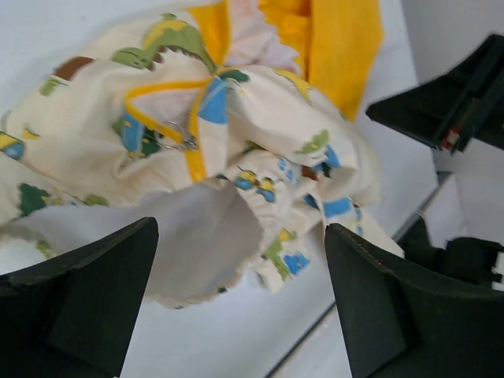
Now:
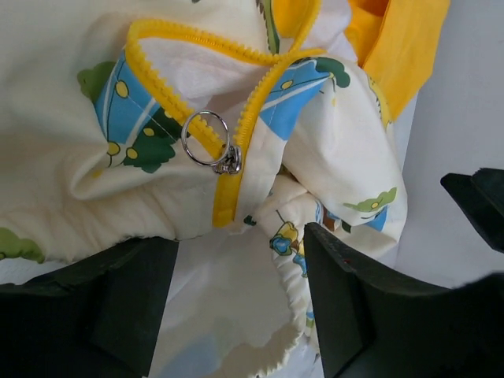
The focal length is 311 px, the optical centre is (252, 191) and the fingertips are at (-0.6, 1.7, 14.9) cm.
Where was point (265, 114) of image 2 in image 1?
[200, 113]
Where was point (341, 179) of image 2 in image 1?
[279, 135]
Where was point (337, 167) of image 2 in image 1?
[271, 129]
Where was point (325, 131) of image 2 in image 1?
[248, 110]
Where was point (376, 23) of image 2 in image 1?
[307, 22]
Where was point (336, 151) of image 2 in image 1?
[264, 120]
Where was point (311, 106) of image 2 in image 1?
[231, 99]
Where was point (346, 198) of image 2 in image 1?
[292, 147]
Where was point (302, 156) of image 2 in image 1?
[250, 130]
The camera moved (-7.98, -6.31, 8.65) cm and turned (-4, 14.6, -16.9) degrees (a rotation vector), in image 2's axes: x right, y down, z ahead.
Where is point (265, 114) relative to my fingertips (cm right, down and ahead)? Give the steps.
Same point in image 1: (200, 113)
Lens distortion: small
Without the rotation = (200, 113) rotated by (4, -14.6, 16.9) degrees = (144, 58)
Disparity in x = 144 - 265 = -121 px
Pixels from centre = 144 - 252 = -108 px
Depth = (focal length · move right - pixels from centre · move ahead) / disparity = (311 · (-7.98) - (-108) · 8.65) / (-121) = (-2481.78 - (-934.2)) / (-121) = -1547.58 / (-121) = 12.8 cm
Right of the camera = (x - centre x) · depth / focal length = (265 - 252) · 12.8 / 311 = 0.5 cm
Down from the camera = (y - centre y) · depth / focal length = (114 - 191) · 12.8 / 311 = -3.2 cm
From the fingertips = (right, down, depth) - fingertips = (0.5, -3.2, 12.8) - (-0.6, 1.7, 14.9) = (1.1, -4.9, -2.1) cm
If I closed now, would that point be between the fingertips? no
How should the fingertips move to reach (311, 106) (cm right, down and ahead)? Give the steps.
Same point in image 1: (231, 99)
Lens distortion: small
Without the rotation = (231, 99) rotated by (4, -14.6, 16.9) degrees = (181, 56)
Disparity in x = 181 - 311 = -130 px
Pixels from centre = 181 - 252 = -71 px
Depth = (focal length · move right - pixels from centre · move ahead) / disparity = (311 · (-7.98) - (-71) · 8.65) / (-130) = (-2481.78 - (-614.15)) / (-130) = -1867.63 / (-130) = 14.4 cm
Right of the camera = (x - centre x) · depth / focal length = (311 - 252) · 14.4 / 311 = 2.7 cm
Down from the camera = (y - centre y) · depth / focal length = (106 - 191) · 14.4 / 311 = -3.9 cm
From the fingertips = (right, down, depth) - fingertips = (2.7, -3.9, 14.4) - (-0.6, 1.7, 14.9) = (3.3, -5.6, -0.5) cm
If I closed now, would that point be between the fingertips? no
